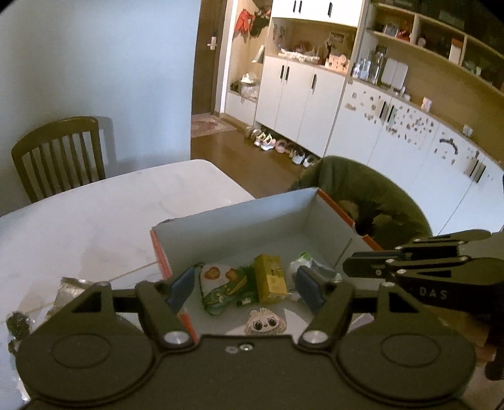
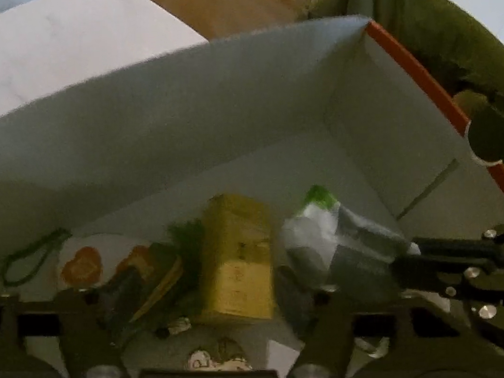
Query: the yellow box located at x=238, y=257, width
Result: About 0.040 m, judging by the image.
